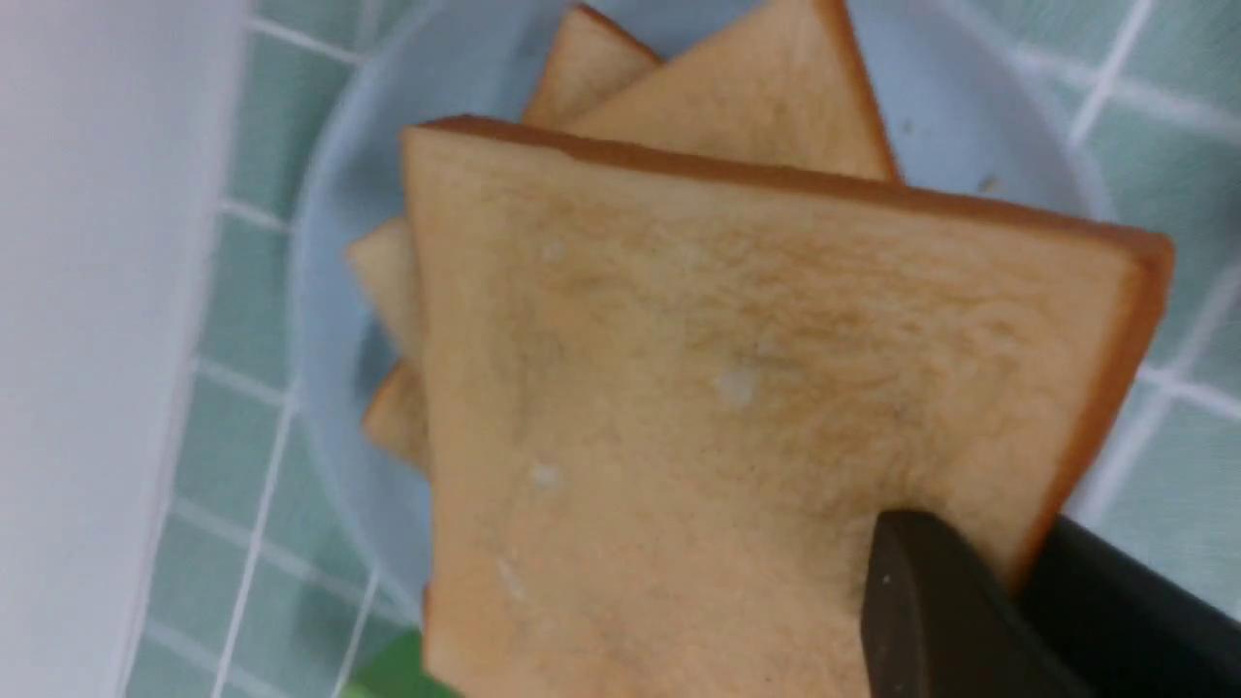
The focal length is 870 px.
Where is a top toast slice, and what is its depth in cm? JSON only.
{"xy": [756, 352], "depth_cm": 11.3}
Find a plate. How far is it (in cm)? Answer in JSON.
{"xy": [975, 124], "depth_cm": 18.7}
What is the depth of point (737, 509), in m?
0.12
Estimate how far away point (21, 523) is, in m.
0.23
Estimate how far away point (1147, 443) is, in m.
0.20
